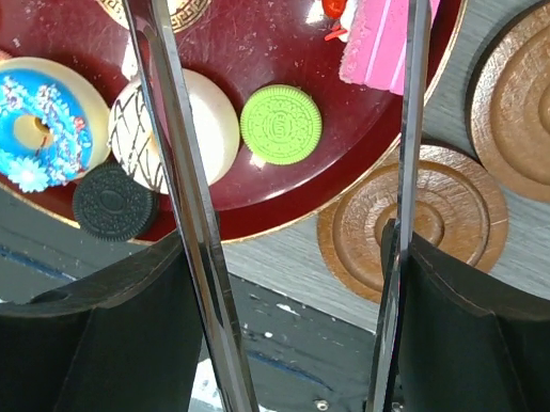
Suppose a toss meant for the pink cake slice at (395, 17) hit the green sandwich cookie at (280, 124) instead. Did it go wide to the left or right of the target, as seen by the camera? left
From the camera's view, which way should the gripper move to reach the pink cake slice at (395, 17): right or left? right
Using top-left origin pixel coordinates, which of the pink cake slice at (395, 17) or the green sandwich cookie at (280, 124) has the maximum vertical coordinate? the green sandwich cookie
